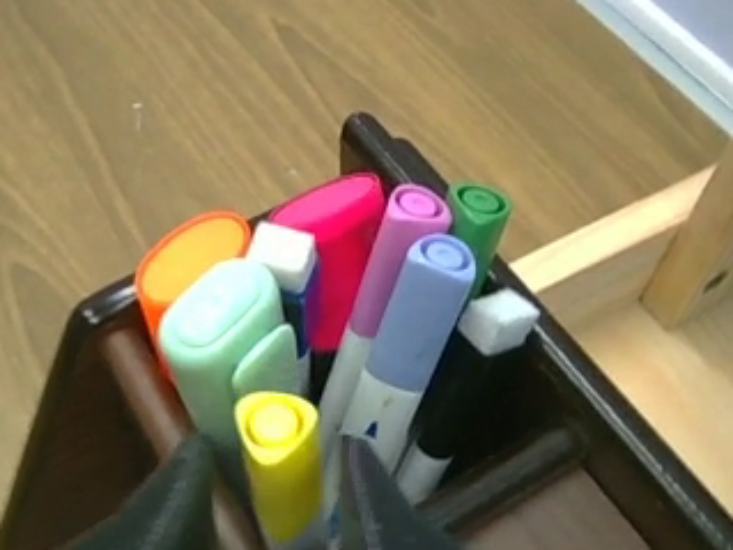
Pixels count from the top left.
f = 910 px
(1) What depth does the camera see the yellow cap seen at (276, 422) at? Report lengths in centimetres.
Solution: 13.5
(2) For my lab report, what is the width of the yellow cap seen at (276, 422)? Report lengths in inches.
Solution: 0.5
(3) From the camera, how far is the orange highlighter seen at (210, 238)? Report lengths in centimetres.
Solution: 17.5
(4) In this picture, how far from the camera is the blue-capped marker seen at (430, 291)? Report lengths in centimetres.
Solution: 15.9
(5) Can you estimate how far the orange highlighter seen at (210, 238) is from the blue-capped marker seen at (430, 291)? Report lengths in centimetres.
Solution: 4.5
